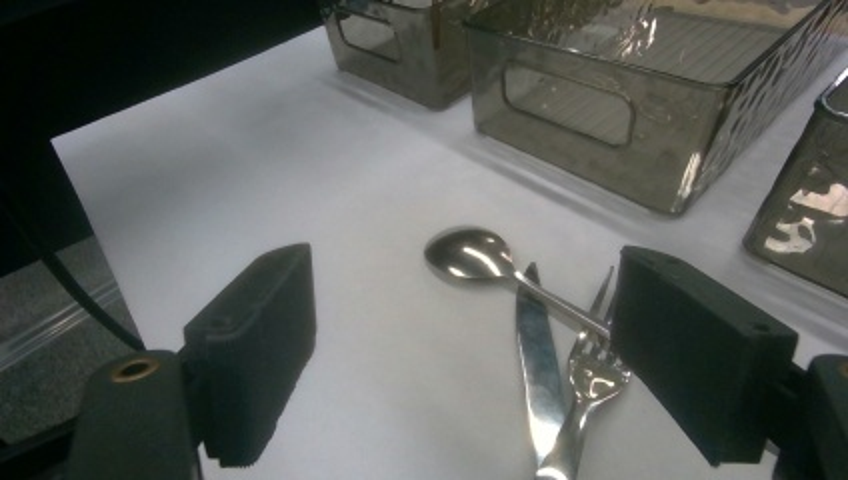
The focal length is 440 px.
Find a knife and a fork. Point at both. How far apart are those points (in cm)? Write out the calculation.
Knife: pixel (537, 353), depth: about 18.6 cm
Fork: pixel (599, 373), depth: about 17.8 cm
Offset in the image plane: about 2.4 cm
Depth offset = 18.6 - 17.8 = 0.8 cm
Straight-line distance = sqrt(offset in the image plane^2 + depth offset^2) = sqrt(2.4^2 + 0.8^2) = 2.5 cm
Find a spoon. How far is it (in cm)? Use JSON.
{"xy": [469, 255], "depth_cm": 23.3}
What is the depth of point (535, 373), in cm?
18.0
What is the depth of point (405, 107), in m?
0.35
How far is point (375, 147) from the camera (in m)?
0.32
